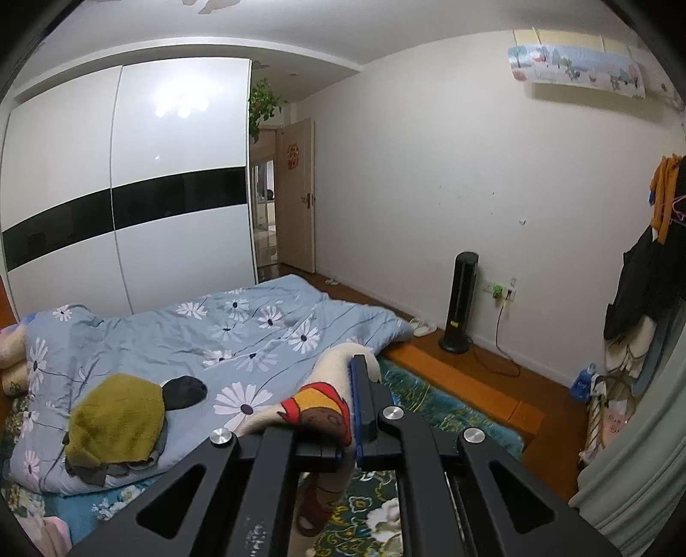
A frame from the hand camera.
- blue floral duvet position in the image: (193, 326)
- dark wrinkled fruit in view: No.
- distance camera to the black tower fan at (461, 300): 1.67m.
